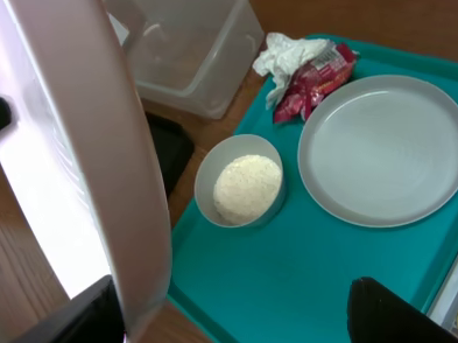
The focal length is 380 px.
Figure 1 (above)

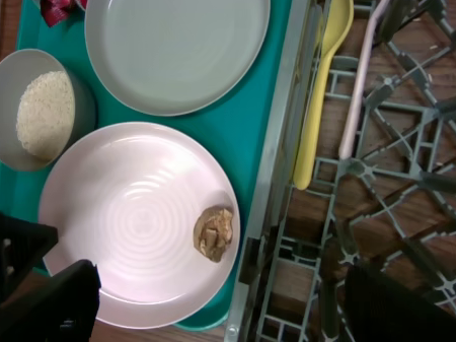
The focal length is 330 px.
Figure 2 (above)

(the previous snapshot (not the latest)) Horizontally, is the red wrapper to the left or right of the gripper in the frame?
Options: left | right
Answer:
right
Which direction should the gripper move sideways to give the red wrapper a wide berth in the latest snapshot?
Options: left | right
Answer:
right
